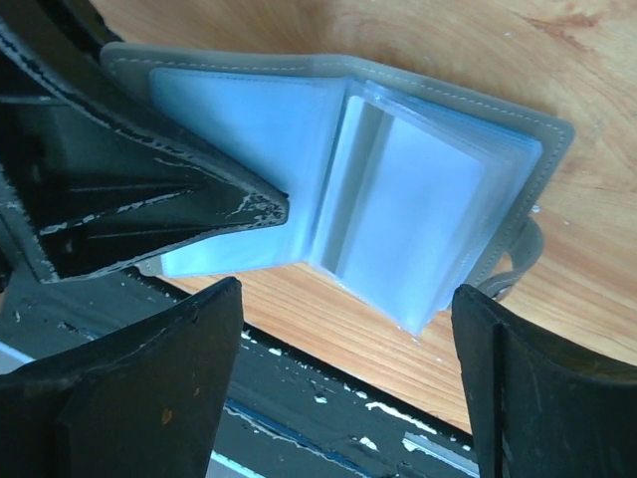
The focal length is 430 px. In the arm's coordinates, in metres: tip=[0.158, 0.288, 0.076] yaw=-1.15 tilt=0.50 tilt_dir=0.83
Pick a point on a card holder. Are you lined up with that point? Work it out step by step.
Card holder: pixel (403, 173)
Where the gripper would land: (365, 249)
Offset right in the image ≈ 0.016 m
Offset up in the image ≈ 0.035 m
Image right, in the arm's axes = (cos(yaw), sin(yaw)) = (cos(-1.15), sin(-1.15)) = (0.408, -0.913)
Image up, in the arm's axes = (-sin(yaw), cos(yaw)) = (0.913, 0.408)
Move = offset right × image right + offset up × image up = 0.016 × (0.408, -0.913) + 0.035 × (0.913, 0.408) = (0.038, 0.000) m
Goal = tip + move = (0.158, 0.288) + (0.038, 0.000) = (0.196, 0.288) m
Length of the move = √(0.038² + 0.000²) = 0.038 m
Lined up (within 0.02 m)? 0.038 ≥ 0.02, so no
